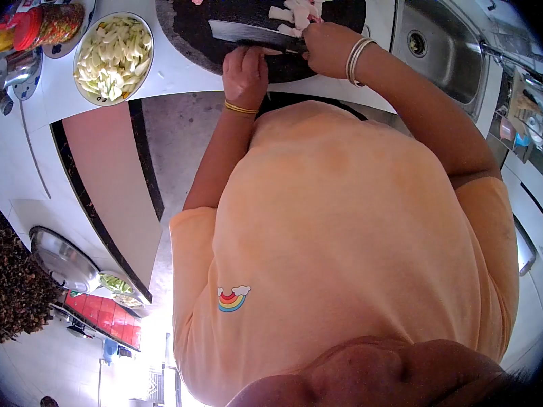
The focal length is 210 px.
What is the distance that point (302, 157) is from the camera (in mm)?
192

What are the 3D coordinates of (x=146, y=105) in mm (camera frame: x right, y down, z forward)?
(-734, -586, 974)

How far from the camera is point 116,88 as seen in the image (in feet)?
0.87

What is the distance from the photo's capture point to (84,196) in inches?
19.28

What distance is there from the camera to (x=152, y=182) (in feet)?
4.23

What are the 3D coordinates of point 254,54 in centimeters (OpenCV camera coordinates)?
(-2.4, -23.1, 26.2)

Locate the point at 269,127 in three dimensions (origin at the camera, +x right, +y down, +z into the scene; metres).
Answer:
(-0.002, -0.122, 0.320)

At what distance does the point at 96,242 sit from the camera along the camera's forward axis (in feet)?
1.93

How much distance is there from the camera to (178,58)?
30.5 cm

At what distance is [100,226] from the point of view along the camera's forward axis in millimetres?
600

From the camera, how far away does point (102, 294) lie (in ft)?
2.59

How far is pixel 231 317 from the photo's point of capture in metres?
0.16
